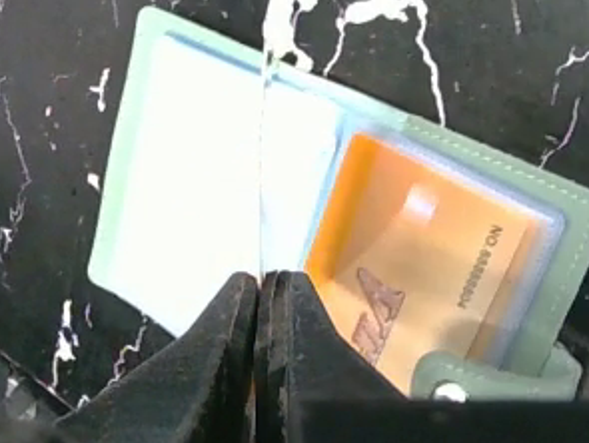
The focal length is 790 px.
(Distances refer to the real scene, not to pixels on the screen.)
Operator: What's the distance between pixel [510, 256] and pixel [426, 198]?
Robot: roughly 0.026 m
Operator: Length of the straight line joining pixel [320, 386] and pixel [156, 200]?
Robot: About 0.183 m apart.
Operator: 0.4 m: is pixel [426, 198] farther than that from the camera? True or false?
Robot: False
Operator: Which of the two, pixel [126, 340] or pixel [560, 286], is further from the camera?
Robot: The farther one is pixel [126, 340].
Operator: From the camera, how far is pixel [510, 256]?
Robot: 0.198 m, roughly.
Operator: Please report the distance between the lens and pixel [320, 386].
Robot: Its depth is about 0.088 m.
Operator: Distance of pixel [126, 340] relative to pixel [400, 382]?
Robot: Just about 0.119 m.
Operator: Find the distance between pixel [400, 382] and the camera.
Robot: The camera is 0.221 m from pixel [400, 382].
